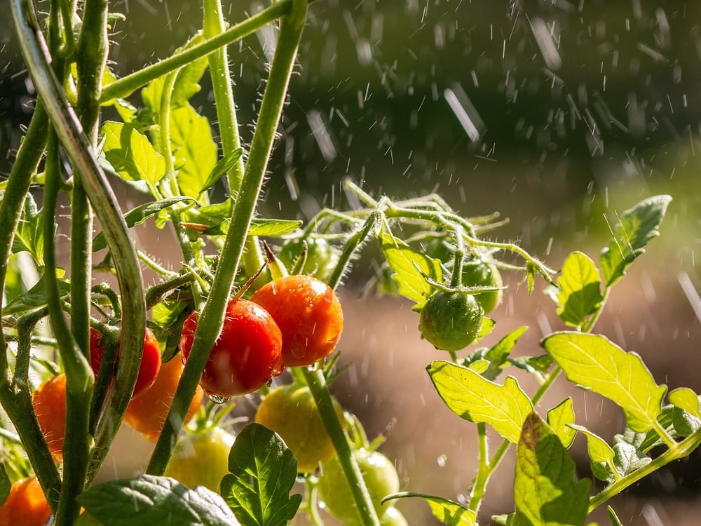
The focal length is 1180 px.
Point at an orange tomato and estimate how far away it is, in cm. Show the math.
Pixel: (52, 413)
Edges: (50, 378), (57, 461)
Size in pixels = √((57 - 50)² + (461 - 378)²) = 83 px
Physical size ≈ 2.9 cm
Depth = focal length × physical size / size in pixels = 1180 × 2.9 / 83 = 41.2 cm
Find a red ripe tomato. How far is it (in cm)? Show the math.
Pixel: (239, 350)
Edges: (205, 390), (270, 315)
Size in pixels = √((270 - 205)² + (390 - 315)²) = 99 px
Physical size ≈ 3.3 cm
Depth = focal length × physical size / size in pixels = 1180 × 3.3 / 99 = 39.3 cm
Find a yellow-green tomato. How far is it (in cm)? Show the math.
Pixel: (298, 424)
Edges: (273, 389), (325, 461)
Size in pixels = √((325 - 273)² + (461 - 389)²) = 89 px
Physical size ≈ 3.7 cm
Depth = focal length × physical size / size in pixels = 1180 × 3.7 / 89 = 49.1 cm
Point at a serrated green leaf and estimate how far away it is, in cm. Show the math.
Pixel: (608, 374)
Edges: (554, 334), (659, 411)
Size in pixels = √((659 - 554)² + (411 - 334)²) = 130 px
Physical size ≈ 3.9 cm
Depth = focal length × physical size / size in pixels = 1180 × 3.9 / 130 = 35.4 cm
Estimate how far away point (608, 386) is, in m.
0.358
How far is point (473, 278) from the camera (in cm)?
47.6
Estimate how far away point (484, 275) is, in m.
0.477
